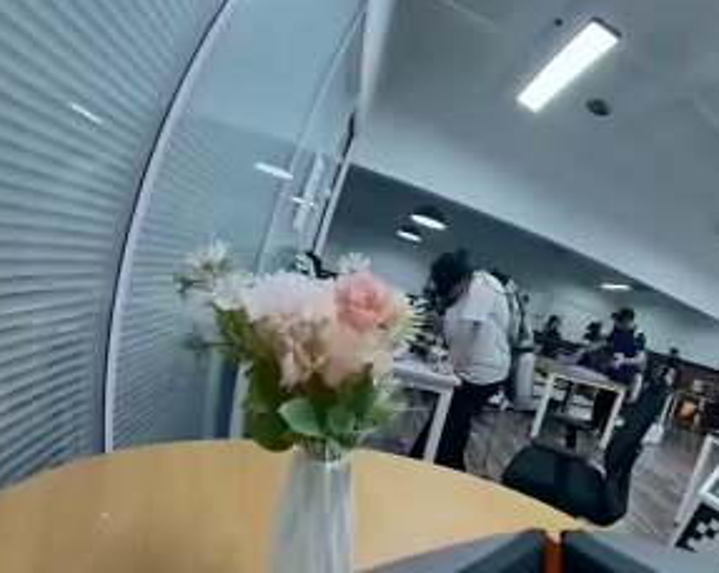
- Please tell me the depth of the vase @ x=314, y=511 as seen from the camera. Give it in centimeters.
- 27.6 centimeters or so.
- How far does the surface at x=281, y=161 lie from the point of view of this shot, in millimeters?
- Roughly 1713 millimeters from the viewpoint.
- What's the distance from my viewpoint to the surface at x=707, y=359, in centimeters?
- Depth: 363.9 centimeters.
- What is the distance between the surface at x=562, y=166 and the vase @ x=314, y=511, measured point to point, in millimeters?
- Estimated: 4715 millimeters.
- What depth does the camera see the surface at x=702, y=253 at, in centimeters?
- Estimated at 395.9 centimeters.
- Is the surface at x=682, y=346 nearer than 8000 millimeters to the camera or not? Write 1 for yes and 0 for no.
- 1
